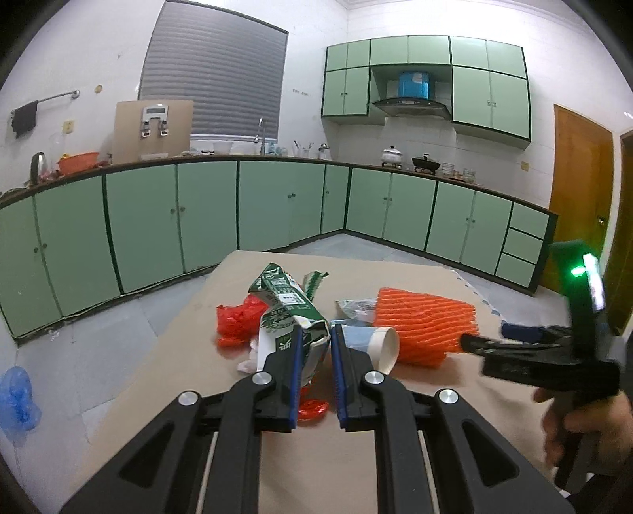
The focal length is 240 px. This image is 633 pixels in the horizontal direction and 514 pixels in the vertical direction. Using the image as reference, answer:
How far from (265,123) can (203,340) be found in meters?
2.239

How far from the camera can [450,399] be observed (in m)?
0.063

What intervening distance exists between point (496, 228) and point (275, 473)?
2162 mm

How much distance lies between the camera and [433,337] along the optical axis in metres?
0.229

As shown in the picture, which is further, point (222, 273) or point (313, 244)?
point (313, 244)

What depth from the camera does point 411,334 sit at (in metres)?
0.232

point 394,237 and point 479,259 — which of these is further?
point 394,237

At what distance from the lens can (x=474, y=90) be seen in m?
1.347

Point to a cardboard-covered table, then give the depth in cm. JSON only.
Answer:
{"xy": [317, 455], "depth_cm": 15.5}

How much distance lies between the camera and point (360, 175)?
2.281 m

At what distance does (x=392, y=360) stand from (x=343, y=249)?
1920mm

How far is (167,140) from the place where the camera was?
1.117 metres

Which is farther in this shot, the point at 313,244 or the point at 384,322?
the point at 313,244

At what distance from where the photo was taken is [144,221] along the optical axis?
1.036 meters

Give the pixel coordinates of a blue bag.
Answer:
(18, 399)

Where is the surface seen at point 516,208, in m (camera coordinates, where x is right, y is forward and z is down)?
(1.619, 1.420, -0.492)

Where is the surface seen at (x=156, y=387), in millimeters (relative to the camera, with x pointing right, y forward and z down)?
(-168, 189, 124)

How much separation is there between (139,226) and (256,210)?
825 mm

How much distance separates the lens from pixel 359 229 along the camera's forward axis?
247.4 cm
